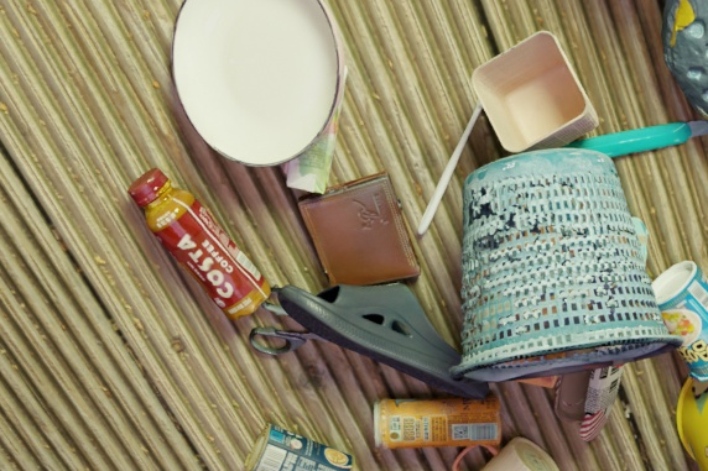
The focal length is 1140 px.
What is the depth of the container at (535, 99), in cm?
109.6
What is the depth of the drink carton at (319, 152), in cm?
113.1
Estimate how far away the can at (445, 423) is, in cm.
131.9
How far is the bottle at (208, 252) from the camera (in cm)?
118.2
